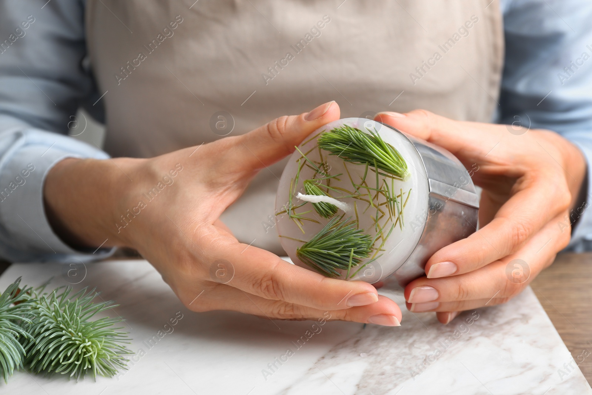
**To grasp the candle, what opening width is needed?**
3.1 inches

**Depth estimate for the candle, please.**
11.9 inches

